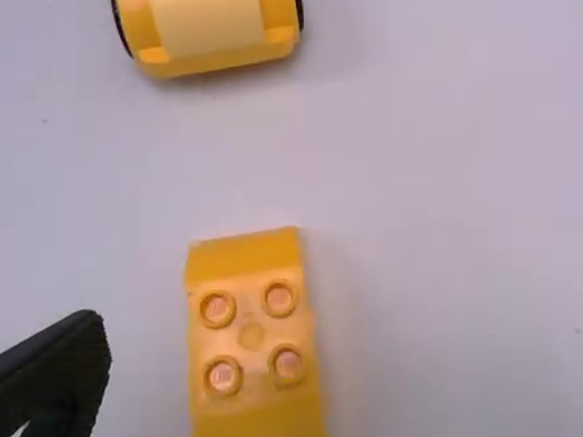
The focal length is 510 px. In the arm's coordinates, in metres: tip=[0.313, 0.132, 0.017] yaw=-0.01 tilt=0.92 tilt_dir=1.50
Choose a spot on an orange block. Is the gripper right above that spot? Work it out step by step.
Orange block: at (250, 269)
Going straight down, the gripper lands at: (336, 360)
Offset right in the picture ≈ -0.024 m
Offset up in the picture ≈ 0.021 m
Picture right, in the arm's axes = (cos(yaw), sin(yaw)) = (cos(-0.01), sin(-0.01)) = (1.000, -0.010)
Picture up, in the arm's axes = (-sin(yaw), cos(yaw)) = (0.010, 1.000)
Move = offset right × picture right + offset up × picture up = -0.024 × (1.000, -0.010) + 0.021 × (0.010, 1.000) = (-0.024, 0.021) m
Target = tip + move = (0.313, 0.132) + (-0.024, 0.021) = (0.289, 0.153) m
Distance to move = √((-0.024)² + 0.021²) = 0.032 m
Lined up (within 0.02 m)? 0.032 ≥ 0.02, so no
